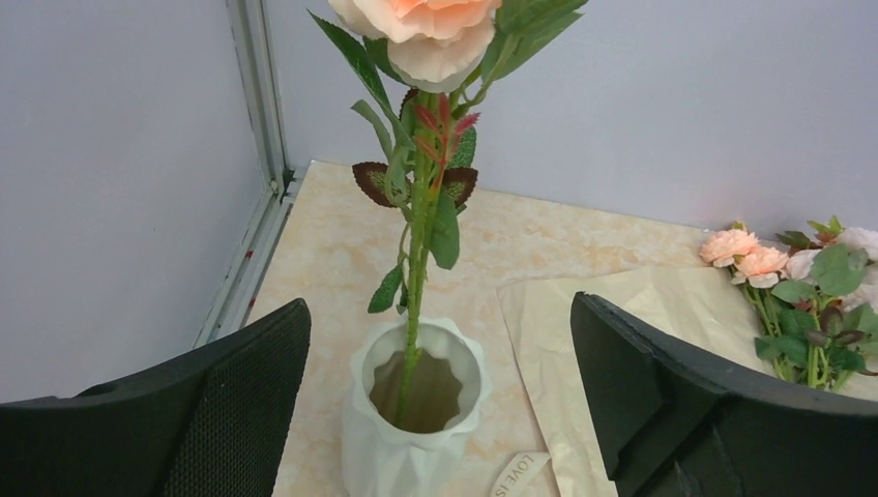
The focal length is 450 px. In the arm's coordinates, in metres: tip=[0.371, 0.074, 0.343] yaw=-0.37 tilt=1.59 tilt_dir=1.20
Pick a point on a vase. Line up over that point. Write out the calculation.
Vase: pixel (401, 461)
Where the gripper would land: below the image
Offset right in the image ≈ -0.006 m
Offset up in the image ≈ -0.017 m, after correcting for the viewing angle (in raw pixels, the point is above the landing spot)
Image right, in the arm's axes = (cos(yaw), sin(yaw)) = (cos(-0.37), sin(-0.37)) = (0.932, -0.362)
Image up, in the arm's axes = (-sin(yaw), cos(yaw)) = (0.362, 0.932)
Move = offset right × image right + offset up × image up = -0.006 × (0.932, -0.362) + (-0.017) × (0.362, 0.932) = (-0.012, -0.014) m
Target = tip + move = (0.371, 0.074) + (-0.012, -0.014) = (0.359, 0.060) m
Length of the move = √((-0.012)² + (-0.014)²) = 0.018 m
Already lined up (within 0.02 m)? 0.018 < 0.02, so yes
